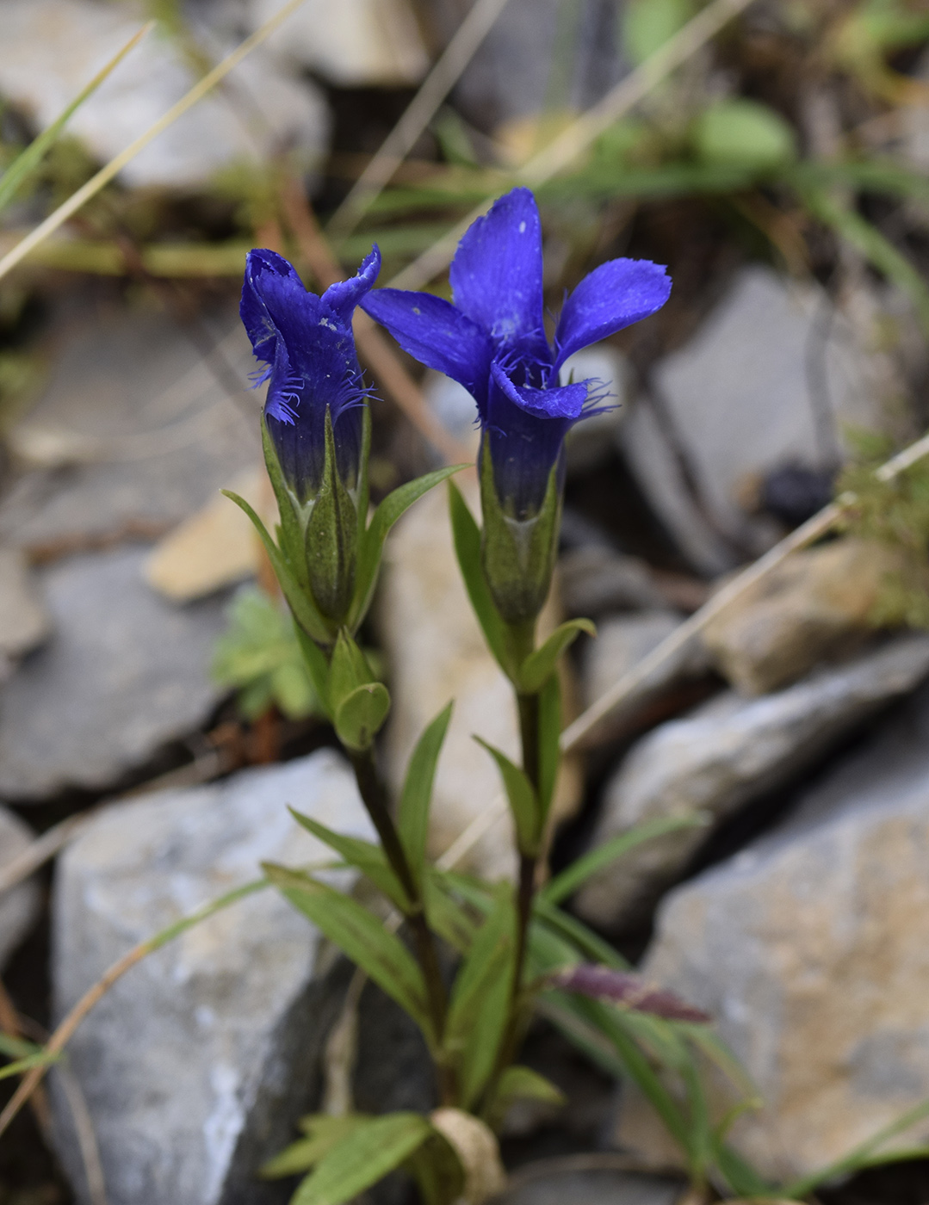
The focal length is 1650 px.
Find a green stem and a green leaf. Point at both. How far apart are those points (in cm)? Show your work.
Green stem: at (416, 903), depth ≈ 15.9 cm
Green leaf: at (481, 1000), depth ≈ 17.1 cm
Gap in the image plane ≈ 1.4 cm
Depth gap = 17.1 - 15.9 = 1.2 cm
Total distance = sqrt(gap in the image plane^2 + depth gap^2) = sqrt(1.4^2 + 1.2^2) = 1.8 cm
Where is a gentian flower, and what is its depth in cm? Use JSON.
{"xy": [517, 376], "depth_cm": 14.3}
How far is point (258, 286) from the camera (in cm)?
13.3
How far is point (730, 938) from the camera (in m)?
0.188
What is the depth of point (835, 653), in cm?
20.3
